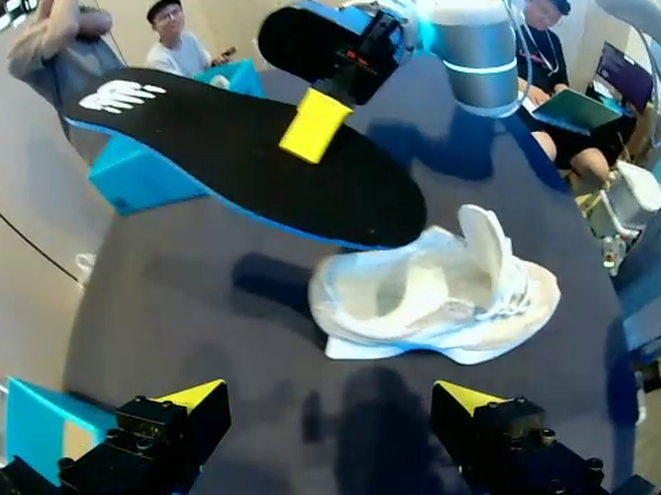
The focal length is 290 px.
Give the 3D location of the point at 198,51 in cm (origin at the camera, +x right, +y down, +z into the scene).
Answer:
(-76.6, -118.6, 125.8)

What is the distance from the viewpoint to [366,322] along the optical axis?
240 mm

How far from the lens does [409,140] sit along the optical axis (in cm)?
50.8

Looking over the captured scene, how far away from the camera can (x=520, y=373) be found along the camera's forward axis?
0.256m

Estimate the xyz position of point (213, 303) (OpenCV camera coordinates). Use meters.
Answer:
(-0.162, 0.074, 0.364)

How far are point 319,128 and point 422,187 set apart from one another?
0.325 metres

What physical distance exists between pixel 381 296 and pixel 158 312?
0.329 metres

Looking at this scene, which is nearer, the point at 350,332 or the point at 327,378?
the point at 350,332

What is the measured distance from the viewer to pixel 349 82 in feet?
0.529

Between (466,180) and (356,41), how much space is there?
339 mm

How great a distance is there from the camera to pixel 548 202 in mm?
387

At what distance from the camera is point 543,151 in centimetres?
46.4

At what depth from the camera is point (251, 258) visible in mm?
398

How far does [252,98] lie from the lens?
6.01 inches

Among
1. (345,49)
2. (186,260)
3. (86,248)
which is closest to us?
(345,49)

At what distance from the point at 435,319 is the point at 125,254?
21.31 inches

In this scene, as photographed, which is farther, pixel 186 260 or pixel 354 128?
pixel 354 128

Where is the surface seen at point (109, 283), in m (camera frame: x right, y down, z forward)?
(-0.420, 0.055, 0.420)

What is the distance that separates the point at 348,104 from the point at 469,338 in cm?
23.3

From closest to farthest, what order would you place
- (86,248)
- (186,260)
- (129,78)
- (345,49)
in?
1. (129,78)
2. (345,49)
3. (186,260)
4. (86,248)

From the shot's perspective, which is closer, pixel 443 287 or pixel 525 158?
pixel 443 287

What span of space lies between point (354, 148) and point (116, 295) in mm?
482

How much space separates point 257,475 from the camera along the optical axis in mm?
232
